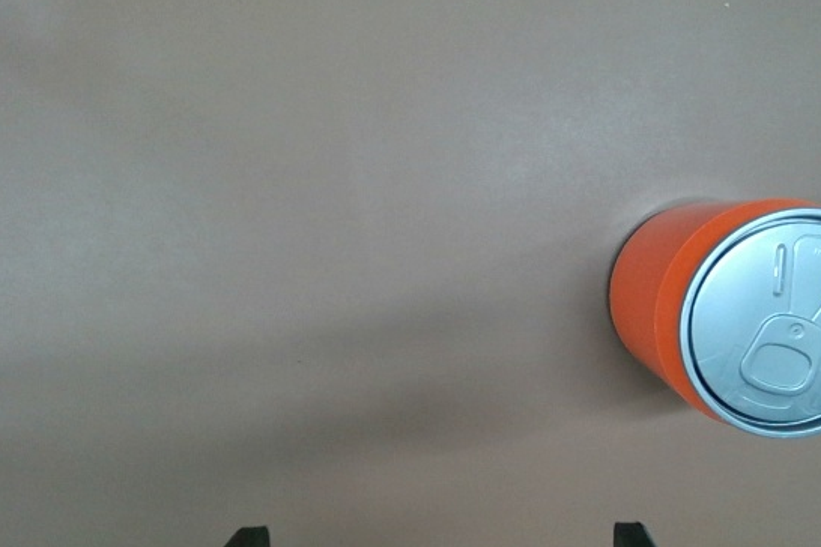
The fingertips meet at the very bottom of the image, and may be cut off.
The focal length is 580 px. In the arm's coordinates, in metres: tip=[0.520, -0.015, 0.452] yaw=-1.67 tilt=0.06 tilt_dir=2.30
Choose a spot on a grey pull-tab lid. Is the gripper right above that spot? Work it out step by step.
Grey pull-tab lid: at (797, 310)
Where the gripper would land: (485, 308)
Offset right in the picture ≈ 0.226 m
Offset up in the picture ≈ 0.025 m
Picture right, in the arm's axes = (cos(yaw), sin(yaw)) = (cos(-1.67), sin(-1.67)) = (-0.099, -0.995)
Picture up, in the arm's axes = (-sin(yaw), cos(yaw)) = (0.995, -0.099)
Move = offset right * picture right + offset up * picture up = 0.226 * (-0.099, -0.995) + 0.025 * (0.995, -0.099) = (0.003, -0.227) m
Goal = tip + move = (0.520, -0.015) + (0.003, -0.227) = (0.523, -0.242) m
Length of the move = sqrt(0.003^2 + (-0.227)^2) = 0.227 m
Lined up (within 0.02 m)? 0.227 >= 0.02, so no
